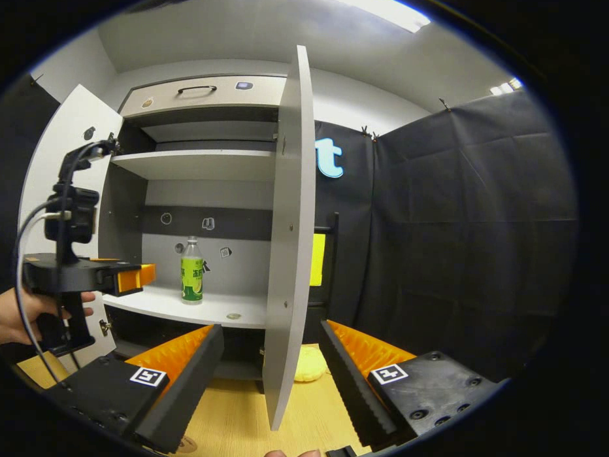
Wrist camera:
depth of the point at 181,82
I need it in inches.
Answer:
About 15.0 in.
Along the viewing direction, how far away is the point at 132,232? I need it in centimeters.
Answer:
About 52.2 cm.
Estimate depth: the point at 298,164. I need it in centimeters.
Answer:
About 21.3 cm.
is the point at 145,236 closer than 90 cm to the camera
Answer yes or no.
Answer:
Yes.
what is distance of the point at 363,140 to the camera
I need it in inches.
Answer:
About 48.5 in.
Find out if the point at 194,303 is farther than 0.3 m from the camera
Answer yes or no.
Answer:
Yes.
